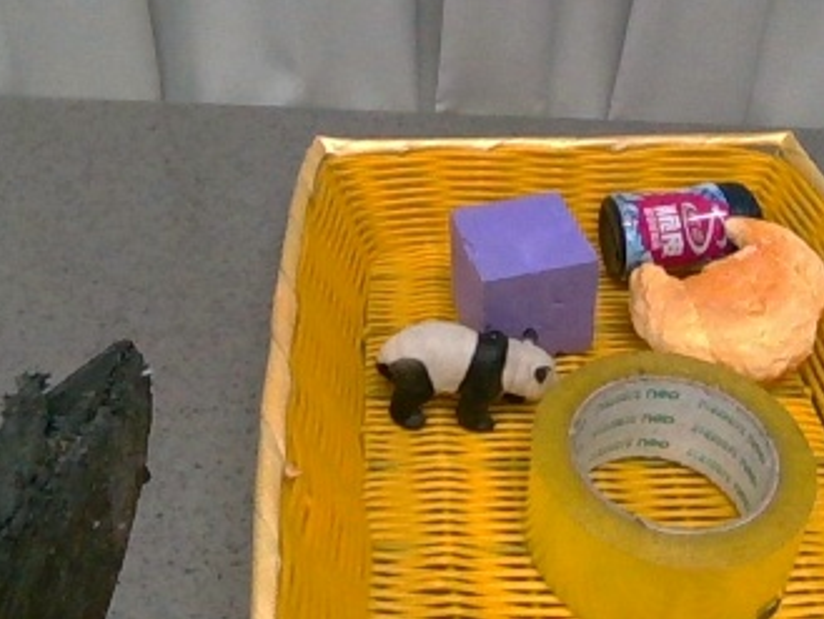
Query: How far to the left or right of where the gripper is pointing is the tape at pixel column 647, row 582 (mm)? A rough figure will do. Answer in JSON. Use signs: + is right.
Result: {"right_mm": 54}
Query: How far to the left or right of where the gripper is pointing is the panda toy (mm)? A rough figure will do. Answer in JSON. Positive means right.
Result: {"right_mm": -23}
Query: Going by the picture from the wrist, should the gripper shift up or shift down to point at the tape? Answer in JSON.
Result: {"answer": "down"}
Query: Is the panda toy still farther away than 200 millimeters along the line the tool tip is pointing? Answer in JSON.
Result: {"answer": true}
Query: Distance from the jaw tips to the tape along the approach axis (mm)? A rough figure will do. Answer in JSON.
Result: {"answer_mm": 156}
